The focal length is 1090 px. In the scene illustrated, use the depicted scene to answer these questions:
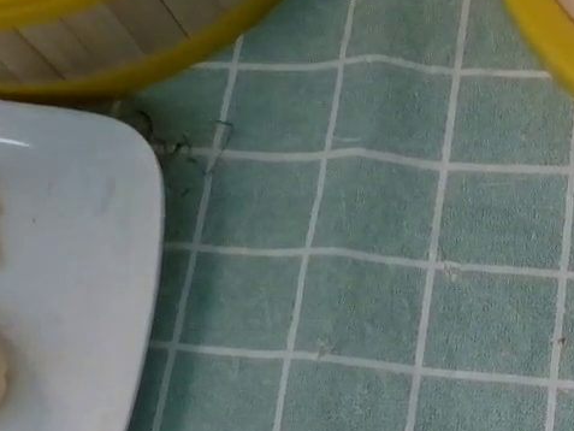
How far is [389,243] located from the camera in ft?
1.32

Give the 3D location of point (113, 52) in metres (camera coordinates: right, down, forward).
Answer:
(-0.067, -0.064, 0.437)

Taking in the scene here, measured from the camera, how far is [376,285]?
1.305ft

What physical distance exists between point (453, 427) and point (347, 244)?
80 millimetres

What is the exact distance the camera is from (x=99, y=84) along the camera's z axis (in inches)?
17.94

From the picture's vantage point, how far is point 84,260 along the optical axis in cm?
42.3

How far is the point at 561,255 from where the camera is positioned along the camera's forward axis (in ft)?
1.26

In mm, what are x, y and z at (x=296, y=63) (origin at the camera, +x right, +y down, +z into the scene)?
(4, -62, 447)

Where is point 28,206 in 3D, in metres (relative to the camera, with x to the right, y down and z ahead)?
(-0.101, -0.003, 0.438)

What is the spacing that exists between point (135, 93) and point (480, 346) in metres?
0.18

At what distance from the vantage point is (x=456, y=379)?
37.7 centimetres

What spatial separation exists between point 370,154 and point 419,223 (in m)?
0.04

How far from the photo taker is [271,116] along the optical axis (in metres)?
0.44

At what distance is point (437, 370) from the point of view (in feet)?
1.25

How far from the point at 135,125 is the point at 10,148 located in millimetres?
50

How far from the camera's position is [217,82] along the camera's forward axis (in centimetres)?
45.4

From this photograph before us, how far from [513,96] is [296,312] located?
116 millimetres

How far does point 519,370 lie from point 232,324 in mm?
109
